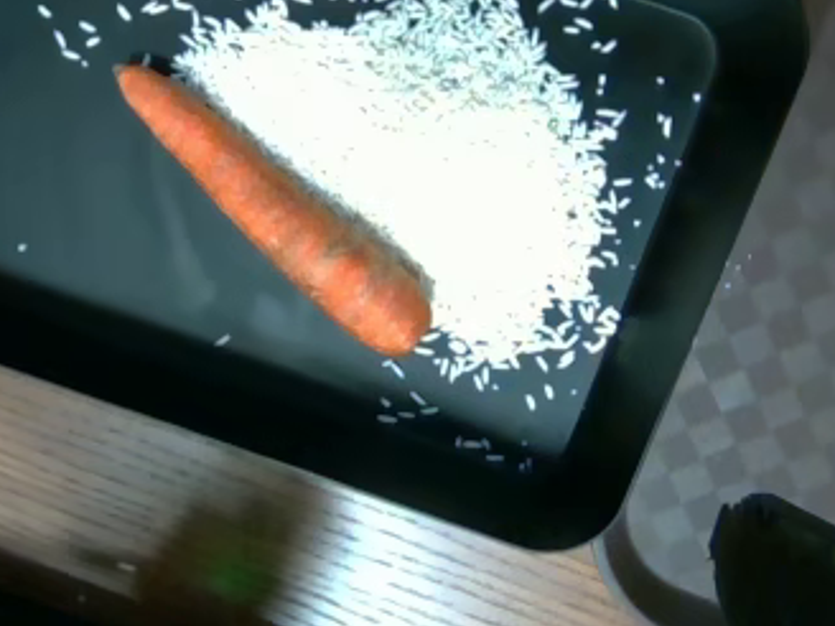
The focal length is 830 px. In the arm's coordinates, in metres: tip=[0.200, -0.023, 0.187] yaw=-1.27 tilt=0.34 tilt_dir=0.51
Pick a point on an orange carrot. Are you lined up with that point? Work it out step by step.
Orange carrot: at (344, 271)
Spot straight below the gripper: (355, 289)
Error right in the image: about -0.003 m
Error up in the image: about 0.006 m
Image right, in the arm's axes = (cos(yaw), sin(yaw)) = (cos(-1.27), sin(-1.27)) = (0.296, -0.955)
Image up, in the arm's axes = (-sin(yaw), cos(yaw)) = (0.955, 0.296)
Move = error right * image right + error up * image up = -0.003 * (0.296, -0.955) + 0.006 * (0.955, 0.296) = (0.005, 0.005) m
New position = tip + move = (0.200, -0.023) + (0.005, 0.005) = (0.205, -0.018) m
Length of the move = sqrt(0.005^2 + 0.005^2) = 0.007 m
Lined up (within 0.02 m)? 0.007 < 0.02, so yes
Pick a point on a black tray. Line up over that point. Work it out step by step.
Black tray: at (3, 245)
Spot straight below the gripper: (355, 289)
Error right in the image: about -0.130 m
Error up in the image: about 0.010 m
Image right, in the arm's axes = (cos(yaw), sin(yaw)) = (cos(-1.27), sin(-1.27)) = (0.296, -0.955)
Image up, in the arm's axes = (-sin(yaw), cos(yaw)) = (0.955, 0.296)
Move = error right * image right + error up * image up = -0.130 * (0.296, -0.955) + 0.010 * (0.955, 0.296) = (-0.029, 0.127) m
New position = tip + move = (0.200, -0.023) + (-0.029, 0.127) = (0.171, 0.104) m
Length of the move = sqrt((-0.029)^2 + 0.127^2) = 0.130 m
Lined up to begin with (within 0.02 m)? 0.130 >= 0.02, so no
